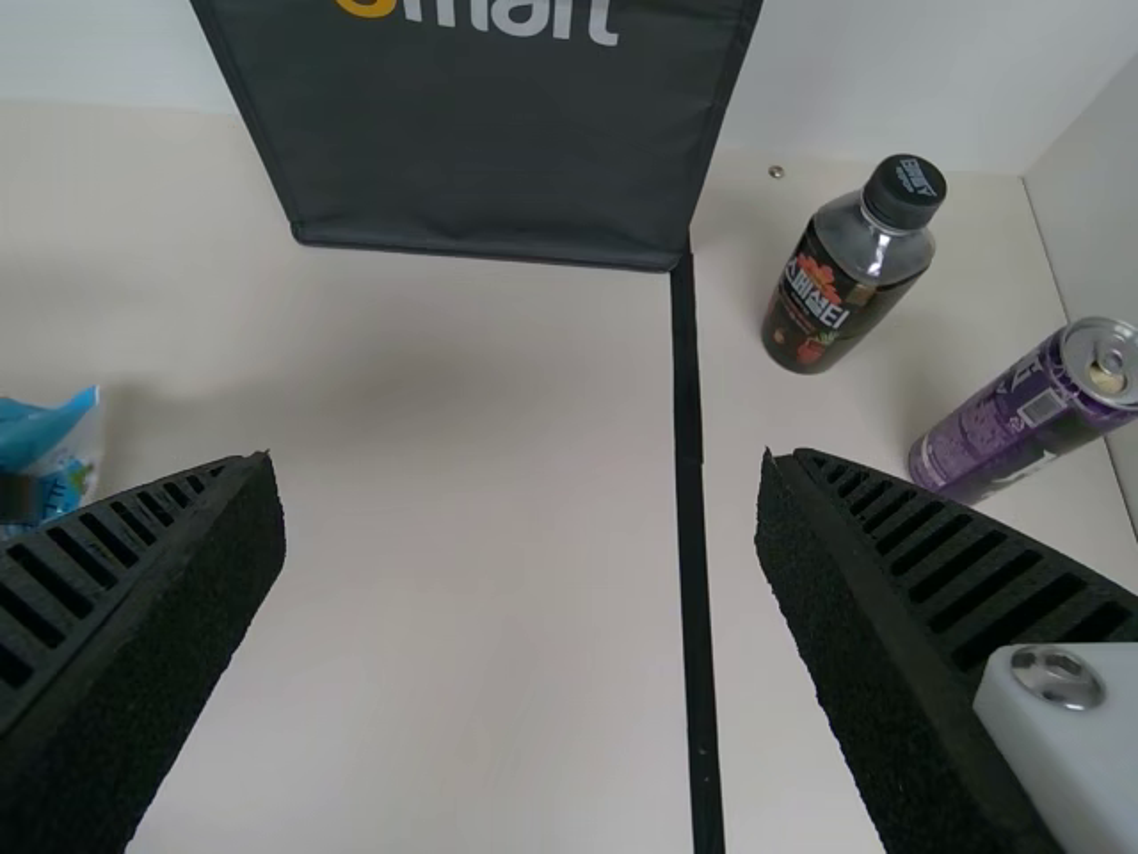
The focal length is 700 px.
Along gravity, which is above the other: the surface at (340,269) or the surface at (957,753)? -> The surface at (957,753).
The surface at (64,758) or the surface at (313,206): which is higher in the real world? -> The surface at (64,758).
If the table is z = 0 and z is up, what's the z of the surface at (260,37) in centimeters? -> Approximately 17.2 cm.
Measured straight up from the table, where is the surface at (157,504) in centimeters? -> Approximately 34.0 cm.
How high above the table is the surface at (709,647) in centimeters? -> Approximately 0.0 cm.
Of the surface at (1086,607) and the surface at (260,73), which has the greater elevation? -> The surface at (1086,607).
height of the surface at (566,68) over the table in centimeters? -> Approximately 16.8 cm.
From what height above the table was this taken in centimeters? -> Approximately 43.3 cm.
